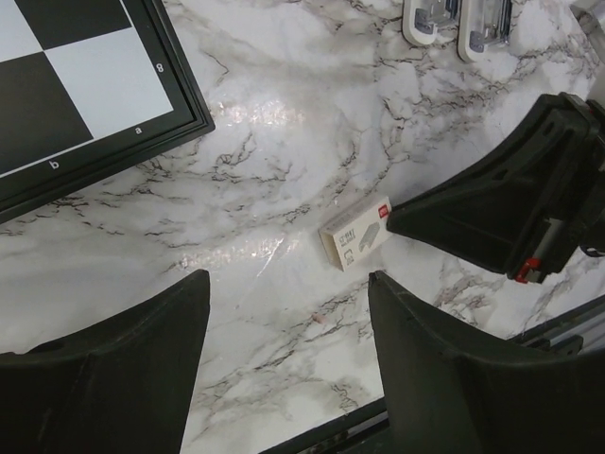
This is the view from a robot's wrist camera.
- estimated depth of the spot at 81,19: 5.7 inches.
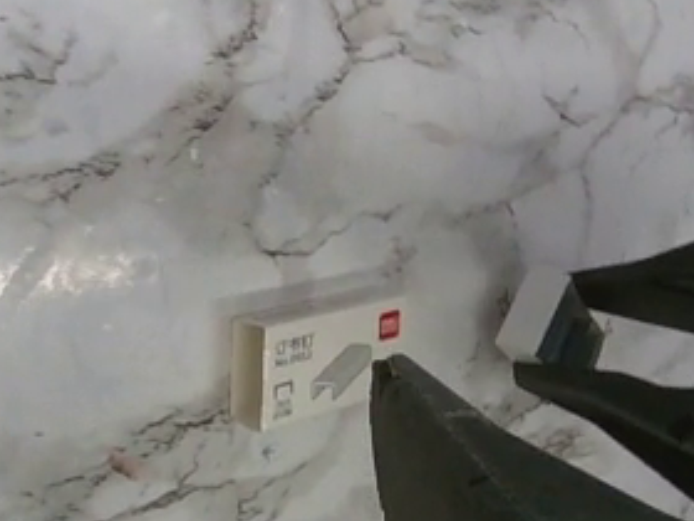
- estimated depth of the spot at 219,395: 10.6 inches.
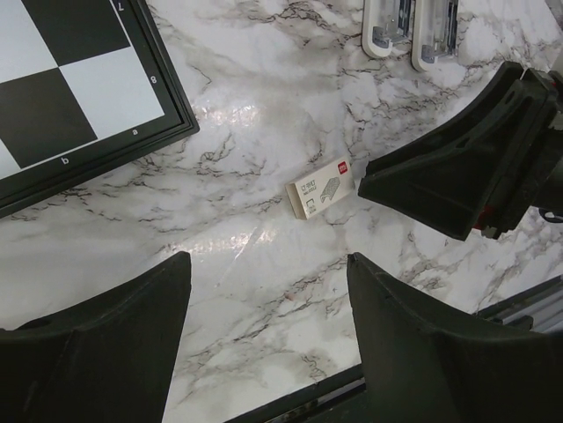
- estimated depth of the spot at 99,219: 7.7 inches.
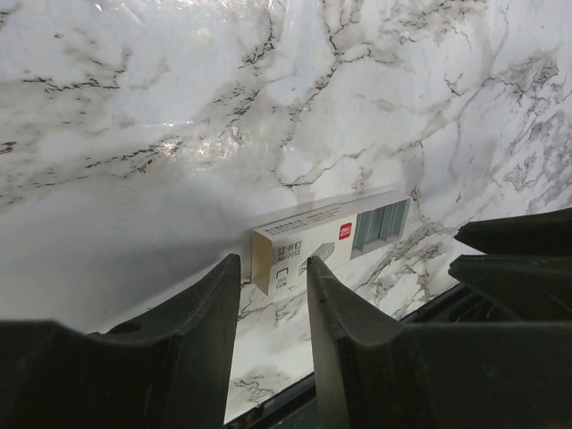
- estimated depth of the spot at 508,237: 7.3 inches.
